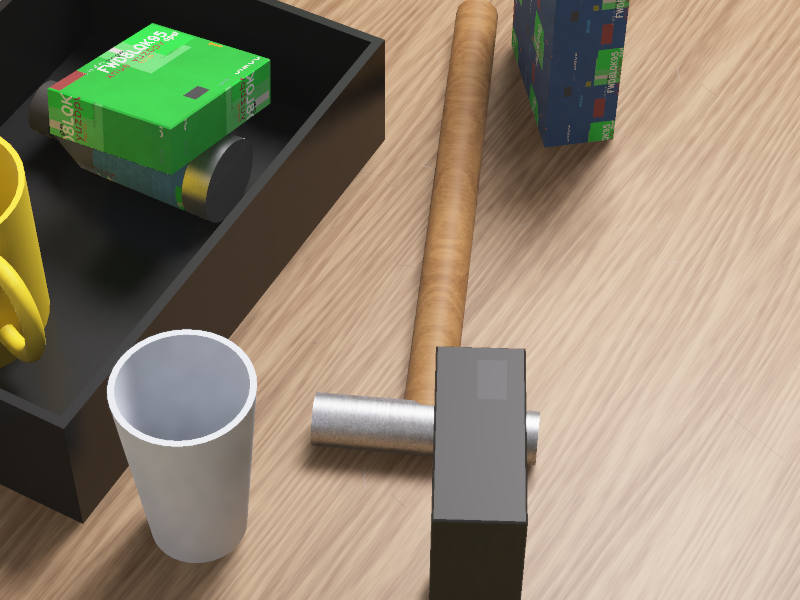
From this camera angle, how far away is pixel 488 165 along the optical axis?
43.73 inches

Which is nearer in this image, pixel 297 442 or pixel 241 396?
pixel 241 396

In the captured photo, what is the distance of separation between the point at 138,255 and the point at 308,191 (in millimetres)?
98

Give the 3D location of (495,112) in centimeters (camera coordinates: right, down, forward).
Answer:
(5.5, -10.8, 113.9)

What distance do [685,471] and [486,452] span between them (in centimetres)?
22.9

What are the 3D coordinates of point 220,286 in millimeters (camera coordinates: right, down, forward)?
(-90, -7, 992)

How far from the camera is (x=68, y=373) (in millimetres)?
1007

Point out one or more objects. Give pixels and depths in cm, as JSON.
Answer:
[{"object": "cup", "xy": [183, 406], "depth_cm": 92.3}]

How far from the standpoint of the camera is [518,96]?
1.148 m

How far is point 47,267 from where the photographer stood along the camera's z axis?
3.461 feet

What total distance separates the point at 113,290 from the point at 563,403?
0.802 feet

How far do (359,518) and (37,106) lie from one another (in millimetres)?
307

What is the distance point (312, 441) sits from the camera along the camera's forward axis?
968mm

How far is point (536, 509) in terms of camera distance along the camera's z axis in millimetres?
957

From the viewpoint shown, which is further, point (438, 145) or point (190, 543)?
point (438, 145)

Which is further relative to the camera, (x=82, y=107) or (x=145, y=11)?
(x=145, y=11)

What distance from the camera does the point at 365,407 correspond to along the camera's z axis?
964 mm

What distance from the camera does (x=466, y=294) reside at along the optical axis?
1030 millimetres
